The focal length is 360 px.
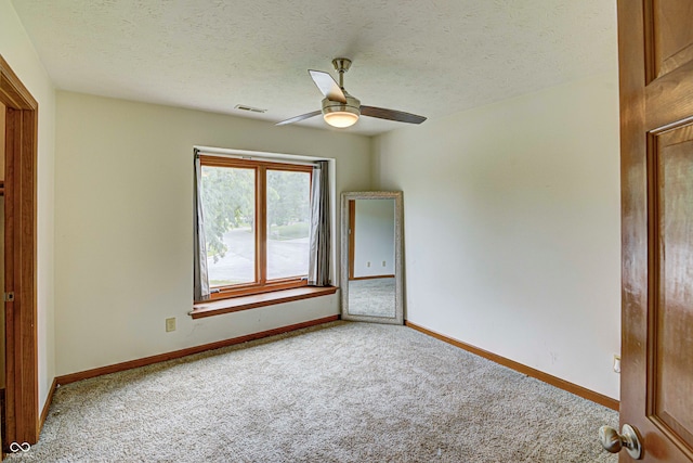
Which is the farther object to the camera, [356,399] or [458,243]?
[458,243]

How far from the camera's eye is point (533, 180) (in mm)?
3004

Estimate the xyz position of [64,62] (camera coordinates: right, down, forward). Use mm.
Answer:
(-1853, -1110, 2342)

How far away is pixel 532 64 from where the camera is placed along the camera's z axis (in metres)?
2.40

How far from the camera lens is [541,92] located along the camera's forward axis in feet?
9.50

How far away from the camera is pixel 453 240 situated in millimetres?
3701

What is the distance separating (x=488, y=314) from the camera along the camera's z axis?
338 cm

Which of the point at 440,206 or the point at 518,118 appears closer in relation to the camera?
the point at 518,118

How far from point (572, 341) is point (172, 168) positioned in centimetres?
375

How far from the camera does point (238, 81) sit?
272 cm

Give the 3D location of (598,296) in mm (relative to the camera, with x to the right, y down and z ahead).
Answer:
(1846, 476, 2613)

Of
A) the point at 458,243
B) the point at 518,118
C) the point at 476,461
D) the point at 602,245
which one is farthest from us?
the point at 458,243

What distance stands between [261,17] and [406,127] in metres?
2.68

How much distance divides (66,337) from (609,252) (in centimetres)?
423

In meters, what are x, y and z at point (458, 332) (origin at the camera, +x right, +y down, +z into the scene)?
(1.16, 1.04, 3.68)

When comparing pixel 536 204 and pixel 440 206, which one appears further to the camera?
pixel 440 206

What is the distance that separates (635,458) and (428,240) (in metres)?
3.25

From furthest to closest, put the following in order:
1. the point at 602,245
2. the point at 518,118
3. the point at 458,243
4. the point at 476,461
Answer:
the point at 458,243 > the point at 518,118 > the point at 602,245 > the point at 476,461

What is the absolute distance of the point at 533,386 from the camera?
2.84 meters

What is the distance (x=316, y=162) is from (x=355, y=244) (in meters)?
1.17

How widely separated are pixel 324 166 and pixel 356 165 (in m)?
0.44

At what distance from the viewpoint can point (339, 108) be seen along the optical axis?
87.6 inches

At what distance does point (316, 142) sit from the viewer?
4.33 metres
